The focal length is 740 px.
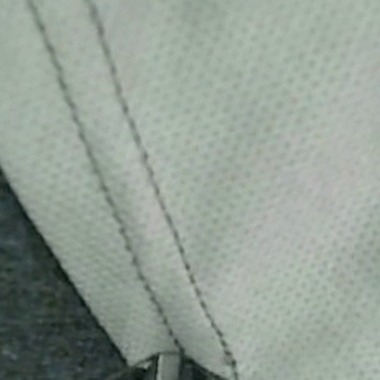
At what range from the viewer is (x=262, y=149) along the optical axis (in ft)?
0.50

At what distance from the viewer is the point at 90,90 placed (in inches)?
5.88

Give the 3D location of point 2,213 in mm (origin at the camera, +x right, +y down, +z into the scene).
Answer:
(-36, 5, 145)

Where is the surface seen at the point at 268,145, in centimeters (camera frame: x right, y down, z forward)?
(1.6, -0.9, 15.2)

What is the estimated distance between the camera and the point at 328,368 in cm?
16.0

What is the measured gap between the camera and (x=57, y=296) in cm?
15.0

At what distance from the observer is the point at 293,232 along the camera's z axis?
156 millimetres

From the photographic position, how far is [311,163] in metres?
0.15

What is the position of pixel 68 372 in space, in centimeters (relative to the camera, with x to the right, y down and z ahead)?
(-2.5, 3.8, 15.2)

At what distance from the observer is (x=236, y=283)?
15.7 centimetres

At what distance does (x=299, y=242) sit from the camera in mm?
157

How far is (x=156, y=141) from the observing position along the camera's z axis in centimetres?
15.0
